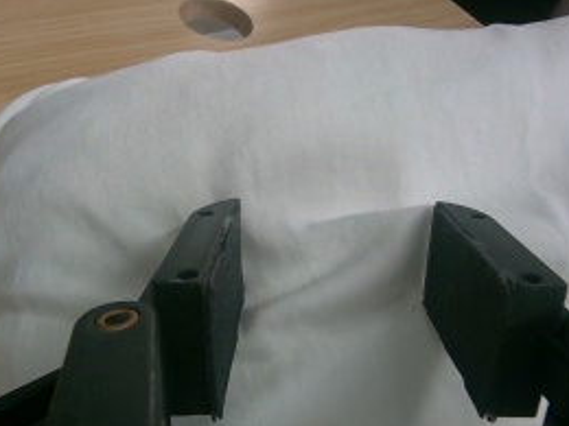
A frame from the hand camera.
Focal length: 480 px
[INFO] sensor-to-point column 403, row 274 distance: 0.107 m
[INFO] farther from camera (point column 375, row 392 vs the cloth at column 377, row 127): The cloth at column 377, row 127
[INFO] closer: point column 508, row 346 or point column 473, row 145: Point column 508, row 346
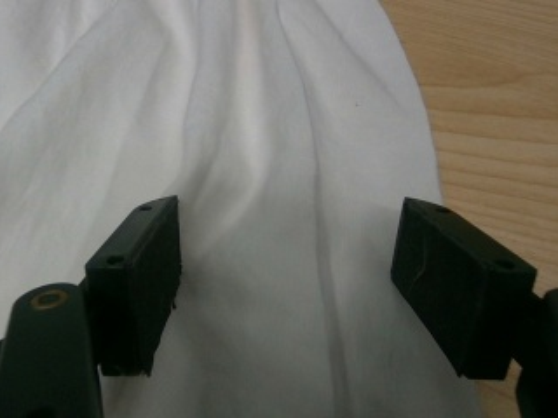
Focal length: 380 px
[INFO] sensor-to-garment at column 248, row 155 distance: 0.118 m
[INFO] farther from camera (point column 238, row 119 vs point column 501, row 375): Point column 238, row 119
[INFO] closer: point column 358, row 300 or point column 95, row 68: Point column 358, row 300
